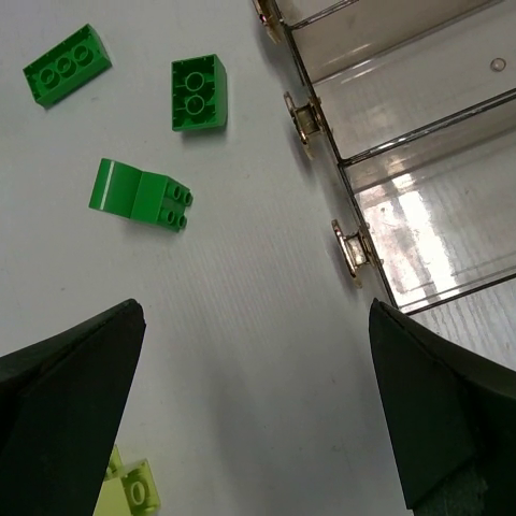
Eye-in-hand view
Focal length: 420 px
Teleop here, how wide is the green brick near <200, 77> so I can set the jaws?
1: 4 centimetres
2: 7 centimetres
1
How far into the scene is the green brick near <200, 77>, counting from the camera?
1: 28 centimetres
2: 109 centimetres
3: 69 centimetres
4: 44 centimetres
1
